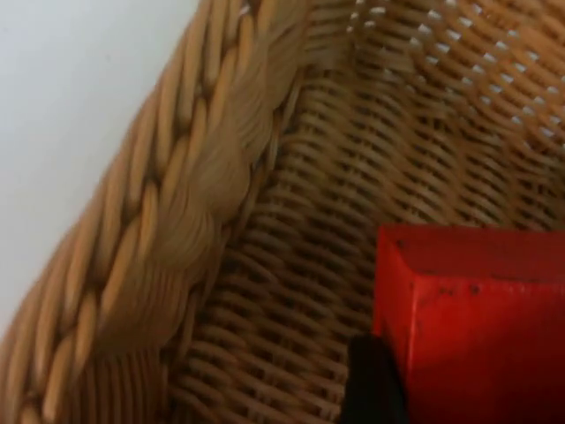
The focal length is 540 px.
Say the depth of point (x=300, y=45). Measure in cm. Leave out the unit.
16.6
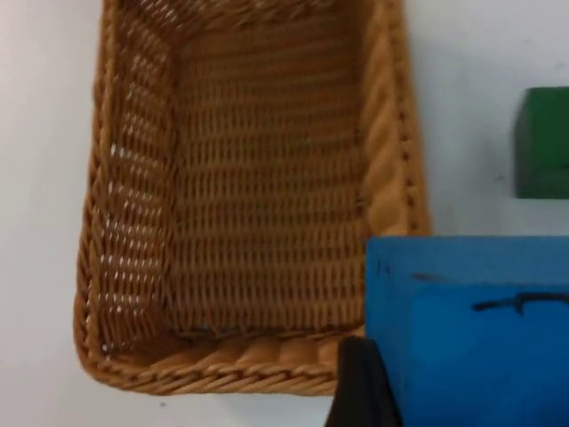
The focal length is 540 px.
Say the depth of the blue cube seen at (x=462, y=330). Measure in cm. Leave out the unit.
8.0
